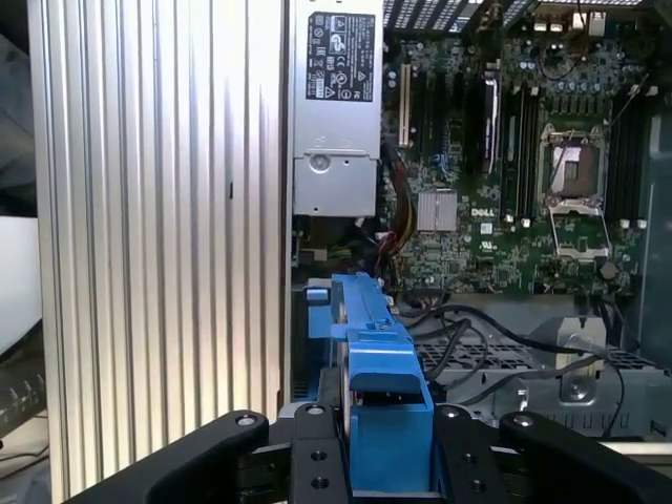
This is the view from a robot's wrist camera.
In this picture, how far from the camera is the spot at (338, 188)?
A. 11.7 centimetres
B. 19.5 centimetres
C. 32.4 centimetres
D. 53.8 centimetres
C. 32.4 centimetres
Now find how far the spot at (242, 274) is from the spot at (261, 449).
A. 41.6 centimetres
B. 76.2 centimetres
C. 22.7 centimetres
A. 41.6 centimetres
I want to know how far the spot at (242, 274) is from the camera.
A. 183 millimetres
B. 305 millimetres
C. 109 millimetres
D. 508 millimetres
D. 508 millimetres
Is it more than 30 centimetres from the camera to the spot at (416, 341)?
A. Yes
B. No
A. Yes
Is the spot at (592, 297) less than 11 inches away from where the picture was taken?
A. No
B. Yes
A. No
